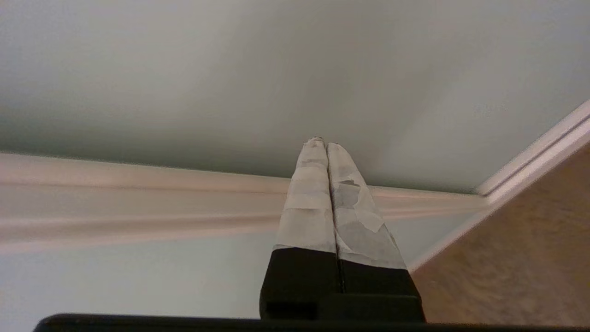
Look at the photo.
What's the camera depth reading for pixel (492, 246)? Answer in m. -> About 0.715m
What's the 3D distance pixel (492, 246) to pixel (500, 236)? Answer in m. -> About 0.029m
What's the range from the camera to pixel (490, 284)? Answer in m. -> About 0.709m
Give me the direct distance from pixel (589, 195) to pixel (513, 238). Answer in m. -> About 0.169m
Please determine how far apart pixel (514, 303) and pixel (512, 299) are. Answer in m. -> About 0.007m
